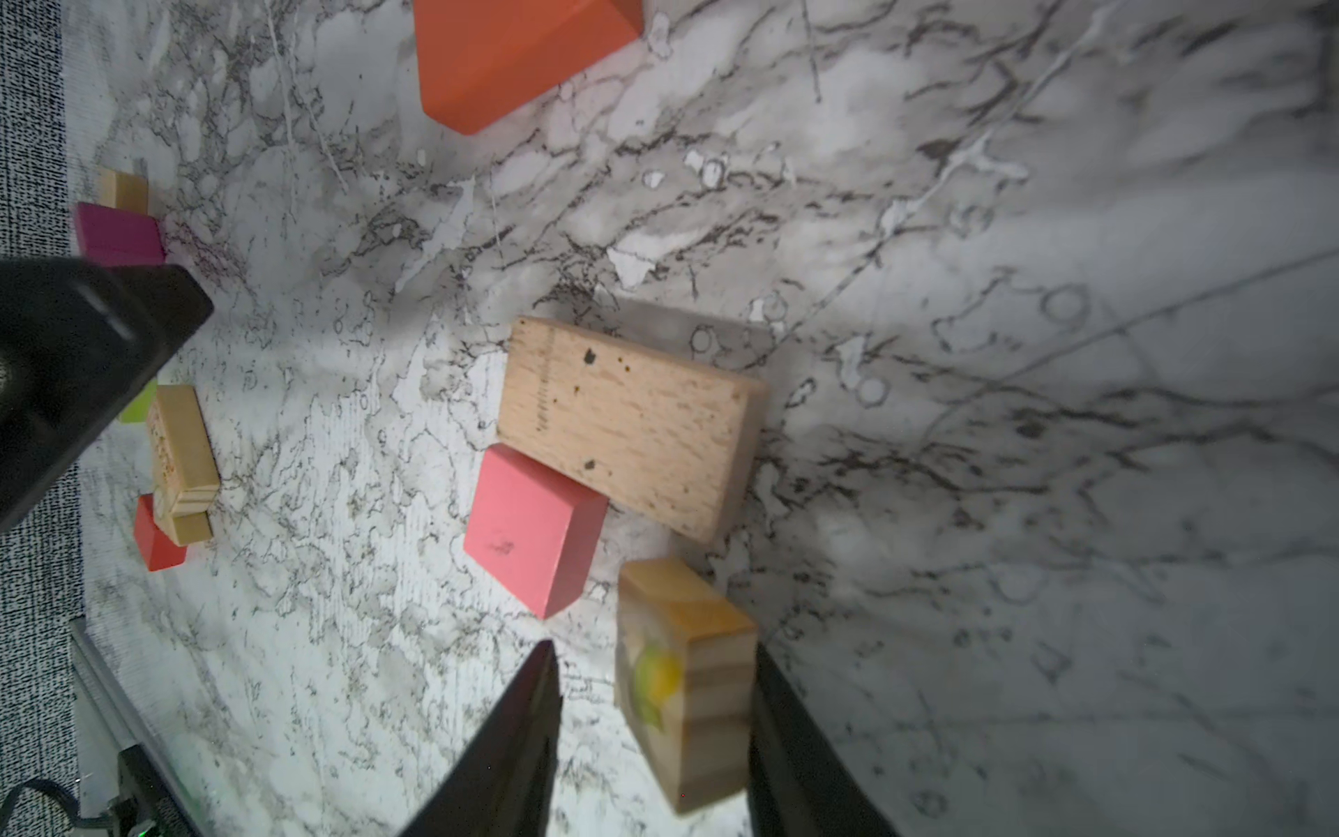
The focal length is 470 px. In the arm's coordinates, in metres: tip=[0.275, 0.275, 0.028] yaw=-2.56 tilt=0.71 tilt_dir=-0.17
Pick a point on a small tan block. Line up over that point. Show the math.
Small tan block: at (684, 681)
Where the gripper would land: (645, 669)
Error right in the picture ≈ 0.015 m
Error up in the picture ≈ 0.008 m, ignoring height (the point only appears below the landing spot because of the viewpoint)
Picture right, in the arm's axes = (cos(yaw), sin(yaw)) = (cos(-2.56), sin(-2.56)) = (-0.836, -0.549)
Picture up, in the arm's axes = (-sin(yaw), cos(yaw)) = (0.549, -0.836)
Move = error right × picture right + error up × picture up = 0.015 × (-0.836, -0.549) + 0.008 × (0.549, -0.836) = (-0.008, -0.015) m
Target = tip + move = (0.275, 0.275) + (-0.008, -0.015) = (0.267, 0.260) m
Length of the move = √((-0.008)² + (-0.015)²) = 0.017 m
Lined up before the move (within 0.02 m)? 0.017 < 0.02, so yes
